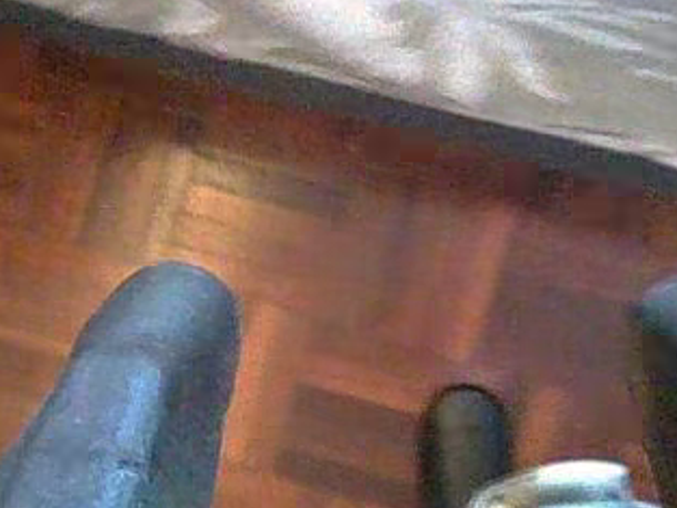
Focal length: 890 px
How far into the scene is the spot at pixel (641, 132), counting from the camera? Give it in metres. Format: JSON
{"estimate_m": 0.414}
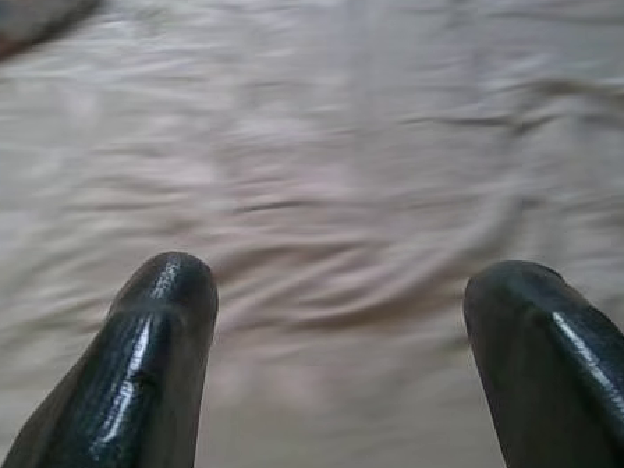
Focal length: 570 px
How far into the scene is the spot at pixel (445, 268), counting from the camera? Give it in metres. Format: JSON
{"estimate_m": 0.418}
